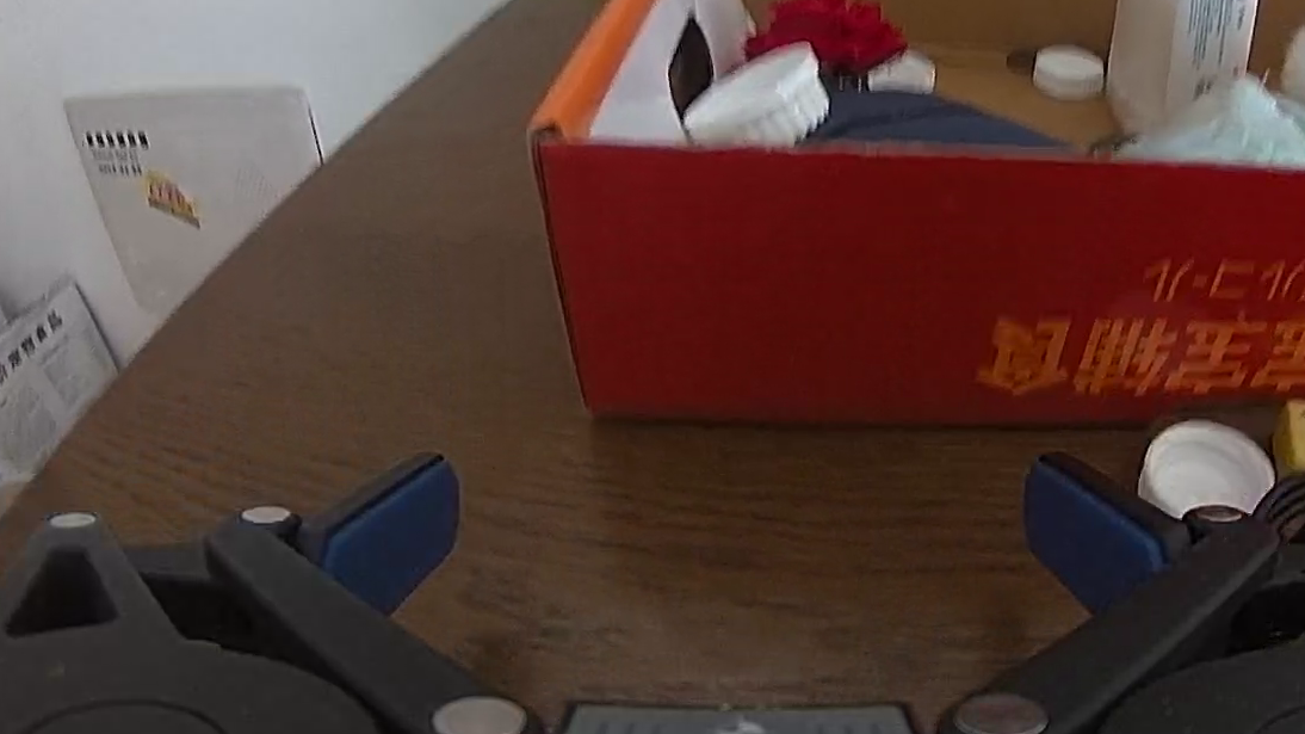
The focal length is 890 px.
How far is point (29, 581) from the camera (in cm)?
6.5
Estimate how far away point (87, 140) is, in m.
0.907
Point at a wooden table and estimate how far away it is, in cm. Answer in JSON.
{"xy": [370, 303], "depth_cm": 24.5}
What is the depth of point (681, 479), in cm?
18.7
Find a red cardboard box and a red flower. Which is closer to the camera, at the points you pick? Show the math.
Red cardboard box: at (990, 291), depth: about 16.7 cm
Red flower: at (826, 23), depth: about 28.7 cm
Depths: 16.7 < 28.7
Closer to the camera: red cardboard box
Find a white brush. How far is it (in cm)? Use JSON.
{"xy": [758, 94], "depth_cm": 23.8}
